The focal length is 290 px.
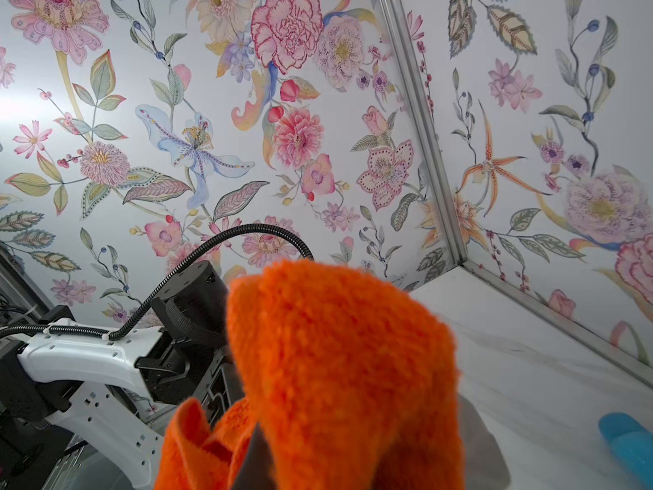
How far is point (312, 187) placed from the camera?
0.733 metres

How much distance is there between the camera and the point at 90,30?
0.507 m

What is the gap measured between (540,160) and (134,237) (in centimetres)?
85.4

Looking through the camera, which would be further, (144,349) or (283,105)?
(283,105)

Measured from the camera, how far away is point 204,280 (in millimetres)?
275

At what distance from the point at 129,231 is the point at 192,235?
14.6cm

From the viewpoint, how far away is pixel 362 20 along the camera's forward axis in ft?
2.072

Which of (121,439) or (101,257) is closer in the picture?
(121,439)

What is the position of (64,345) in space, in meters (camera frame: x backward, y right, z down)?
(-0.311, -0.307, 0.109)

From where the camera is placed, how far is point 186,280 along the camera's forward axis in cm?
27.2

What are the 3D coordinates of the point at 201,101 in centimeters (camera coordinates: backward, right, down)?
(-60.2, -28.1, -30.0)

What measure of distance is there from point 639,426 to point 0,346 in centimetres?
81.4

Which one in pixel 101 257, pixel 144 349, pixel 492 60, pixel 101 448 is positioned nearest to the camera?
pixel 144 349

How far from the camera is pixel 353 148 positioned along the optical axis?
72.4 centimetres

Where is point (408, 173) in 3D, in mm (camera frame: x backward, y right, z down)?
(-784, 216, -180)

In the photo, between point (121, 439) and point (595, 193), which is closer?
point (121, 439)

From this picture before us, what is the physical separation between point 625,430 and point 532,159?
0.375 metres

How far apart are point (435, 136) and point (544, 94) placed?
0.289 meters

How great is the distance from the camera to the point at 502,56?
48.2cm

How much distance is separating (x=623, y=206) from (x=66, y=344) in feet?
2.432

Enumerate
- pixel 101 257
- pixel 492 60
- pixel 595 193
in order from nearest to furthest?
pixel 595 193, pixel 492 60, pixel 101 257

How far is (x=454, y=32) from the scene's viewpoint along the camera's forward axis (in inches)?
21.23

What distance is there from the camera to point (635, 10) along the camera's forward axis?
328mm
